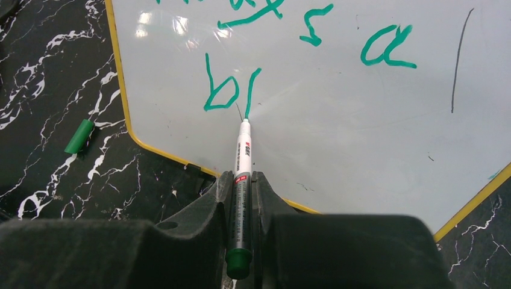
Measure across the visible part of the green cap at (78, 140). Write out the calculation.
Physical size ≈ 4.2 cm
Edge pixels: (71, 153), (90, 120)
Size in pixels = √((90 - 71)² + (153 - 120)²) = 38 px
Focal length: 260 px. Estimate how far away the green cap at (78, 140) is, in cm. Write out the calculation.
Depth = focal length · physical size / size in pixels = 260 · 4.2 / 38 = 28.7 cm
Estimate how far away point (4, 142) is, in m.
0.307
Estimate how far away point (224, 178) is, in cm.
13.0
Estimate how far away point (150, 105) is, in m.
0.235
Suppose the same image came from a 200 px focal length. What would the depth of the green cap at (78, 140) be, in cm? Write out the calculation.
Depth = focal length · physical size / size in pixels = 200 · 4.2 / 38 = 22.1 cm
